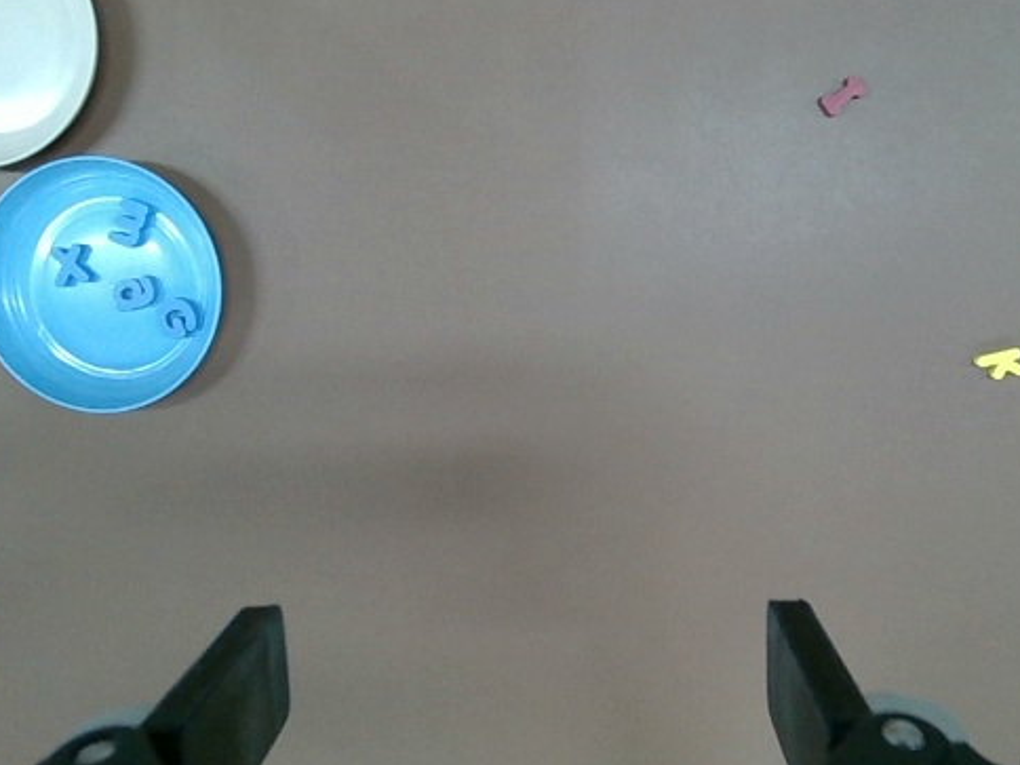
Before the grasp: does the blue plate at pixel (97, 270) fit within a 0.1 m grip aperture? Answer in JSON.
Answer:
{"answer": false}
